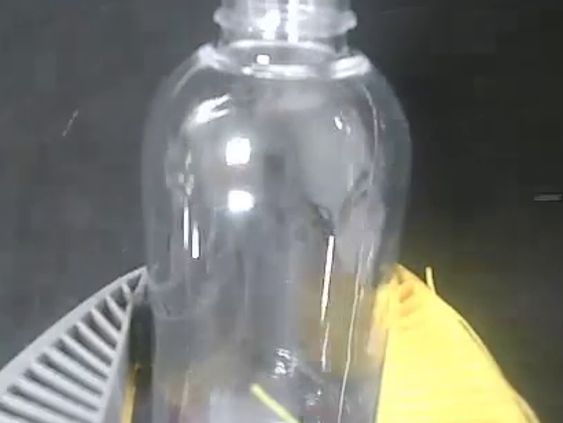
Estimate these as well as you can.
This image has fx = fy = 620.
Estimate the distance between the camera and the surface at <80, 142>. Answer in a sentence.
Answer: The surface at <80, 142> sits about 0.151 m away.
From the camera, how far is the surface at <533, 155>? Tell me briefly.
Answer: Roughly 0.141 m from the viewpoint.
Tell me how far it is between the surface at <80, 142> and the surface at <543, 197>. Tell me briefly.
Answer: About 0.109 m, straight-line.
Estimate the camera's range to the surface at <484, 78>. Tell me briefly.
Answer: About 0.138 m.
